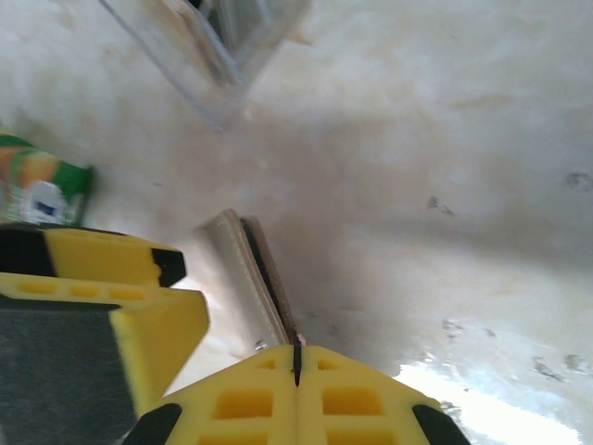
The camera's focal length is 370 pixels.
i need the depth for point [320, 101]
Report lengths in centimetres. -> 18.9cm
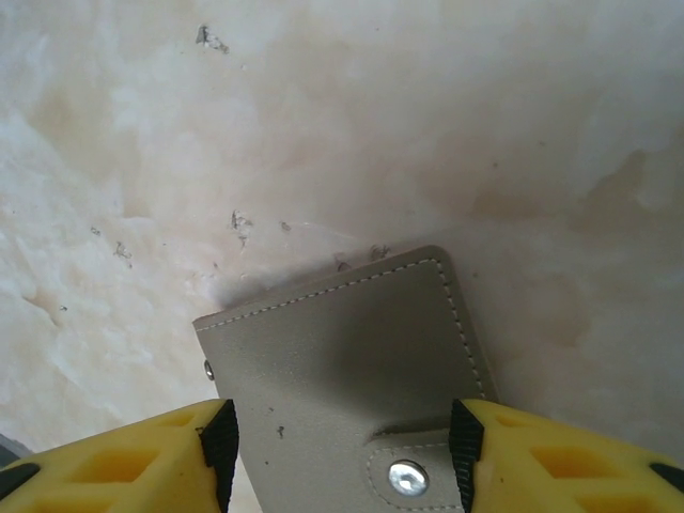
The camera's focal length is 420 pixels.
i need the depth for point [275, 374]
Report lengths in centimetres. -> 11.7cm
